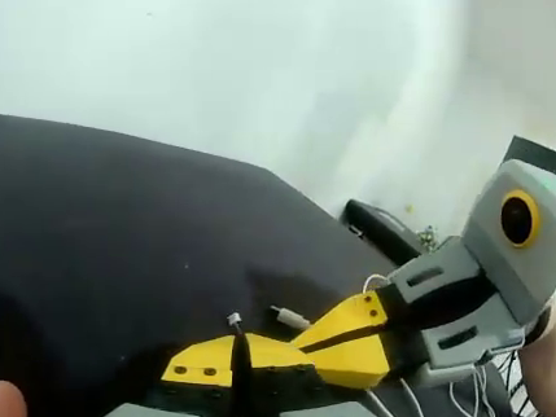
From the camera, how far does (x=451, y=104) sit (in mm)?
1621

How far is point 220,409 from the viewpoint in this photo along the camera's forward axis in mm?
59

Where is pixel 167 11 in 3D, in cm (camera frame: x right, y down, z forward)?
(-12.5, -24.7, 25.4)

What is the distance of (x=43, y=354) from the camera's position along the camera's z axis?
0.204 feet

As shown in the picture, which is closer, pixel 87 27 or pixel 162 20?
pixel 87 27

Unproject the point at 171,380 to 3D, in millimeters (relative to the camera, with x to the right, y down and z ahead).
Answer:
(-31, 53, 68)

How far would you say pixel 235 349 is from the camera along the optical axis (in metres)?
0.10

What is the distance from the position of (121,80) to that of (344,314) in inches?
13.41

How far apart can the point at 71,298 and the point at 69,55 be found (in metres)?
0.27

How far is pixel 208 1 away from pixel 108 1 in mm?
135

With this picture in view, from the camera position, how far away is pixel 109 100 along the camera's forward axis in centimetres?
27.6

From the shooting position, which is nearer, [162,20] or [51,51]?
[51,51]

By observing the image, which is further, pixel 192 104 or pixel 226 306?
pixel 192 104

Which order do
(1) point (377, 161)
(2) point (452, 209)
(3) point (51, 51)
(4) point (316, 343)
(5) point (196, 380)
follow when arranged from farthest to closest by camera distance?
(2) point (452, 209), (1) point (377, 161), (3) point (51, 51), (4) point (316, 343), (5) point (196, 380)

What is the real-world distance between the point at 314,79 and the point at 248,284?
49.1 centimetres

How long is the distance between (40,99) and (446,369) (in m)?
0.41

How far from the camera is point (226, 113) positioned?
436mm

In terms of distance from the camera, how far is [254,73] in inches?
16.62

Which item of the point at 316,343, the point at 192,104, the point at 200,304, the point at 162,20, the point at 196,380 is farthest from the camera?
the point at 192,104

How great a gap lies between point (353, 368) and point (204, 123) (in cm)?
40.5

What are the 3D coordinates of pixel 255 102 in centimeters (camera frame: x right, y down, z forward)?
(-3.6, -19.0, 46.9)

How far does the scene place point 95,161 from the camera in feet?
0.68

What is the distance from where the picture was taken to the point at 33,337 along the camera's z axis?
0.06 meters
